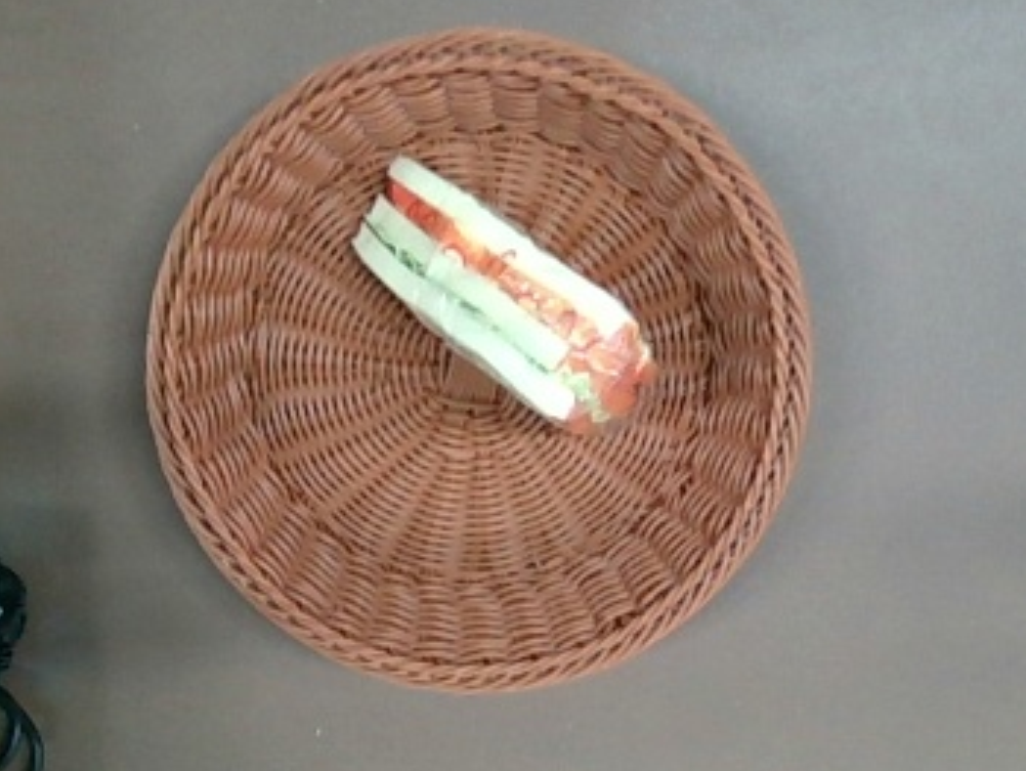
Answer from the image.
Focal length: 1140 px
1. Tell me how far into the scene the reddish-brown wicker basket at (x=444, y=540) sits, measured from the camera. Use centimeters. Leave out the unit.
56.5
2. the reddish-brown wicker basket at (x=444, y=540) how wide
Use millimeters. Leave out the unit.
287
